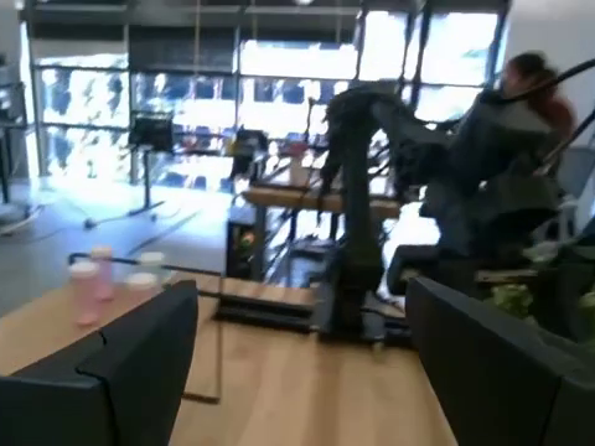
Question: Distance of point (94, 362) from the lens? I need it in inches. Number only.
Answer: 2.4

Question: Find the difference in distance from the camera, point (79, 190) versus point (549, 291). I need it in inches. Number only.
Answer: 167.3

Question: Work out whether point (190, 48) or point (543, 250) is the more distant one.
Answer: point (190, 48)

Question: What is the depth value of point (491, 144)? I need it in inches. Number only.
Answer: 14.3

